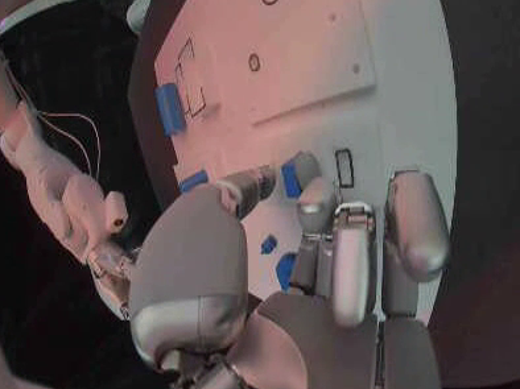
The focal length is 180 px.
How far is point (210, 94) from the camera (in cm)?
18.3
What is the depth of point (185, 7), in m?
0.179
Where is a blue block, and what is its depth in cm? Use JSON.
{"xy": [168, 100], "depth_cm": 23.1}
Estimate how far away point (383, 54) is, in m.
0.091
